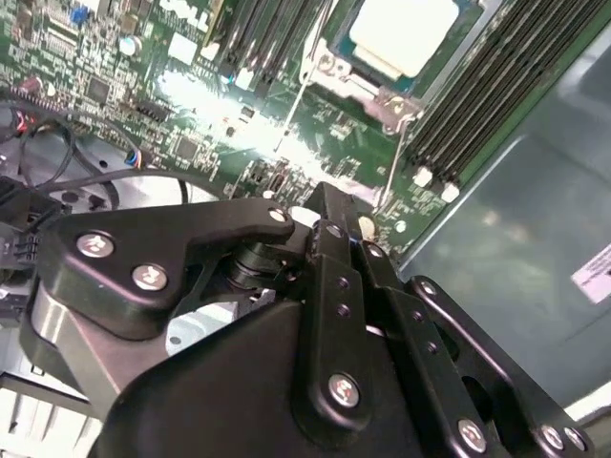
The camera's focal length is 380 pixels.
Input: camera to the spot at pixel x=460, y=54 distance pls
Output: approximately 20.2 centimeters
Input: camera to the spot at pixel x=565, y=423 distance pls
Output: approximately 8.7 centimeters
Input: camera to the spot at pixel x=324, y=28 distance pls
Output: approximately 19.8 centimeters
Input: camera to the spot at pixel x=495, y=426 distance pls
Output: approximately 9.1 centimeters
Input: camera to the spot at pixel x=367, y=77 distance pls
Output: approximately 20.7 centimeters
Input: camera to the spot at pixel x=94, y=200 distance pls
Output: approximately 27.9 centimeters
